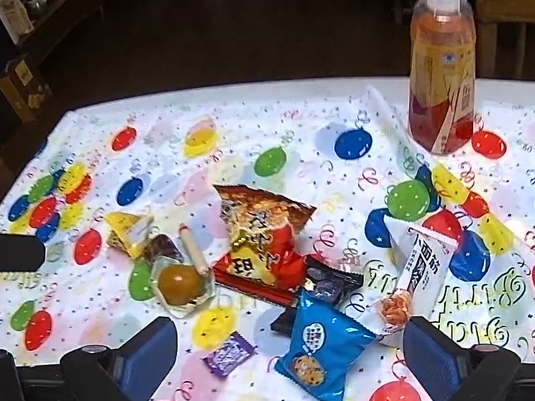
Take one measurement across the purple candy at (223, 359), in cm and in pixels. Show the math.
Physical size ≈ 4.1 cm
Edge pixels: (210, 371), (246, 340)
Apparent size = √((246 − 210)² + (371 − 340)²) = 48 px
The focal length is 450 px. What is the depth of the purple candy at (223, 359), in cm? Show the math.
Depth = focal length × physical size / apparent size = 450 × 4.1 / 48 = 38.4 cm
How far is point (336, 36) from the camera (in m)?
1.964
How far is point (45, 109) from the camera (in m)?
2.171
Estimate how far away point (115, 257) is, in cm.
47.3
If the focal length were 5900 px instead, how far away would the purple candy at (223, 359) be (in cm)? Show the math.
Depth = focal length × physical size / apparent size = 5900 × 4.1 / 48 = 504.0 cm
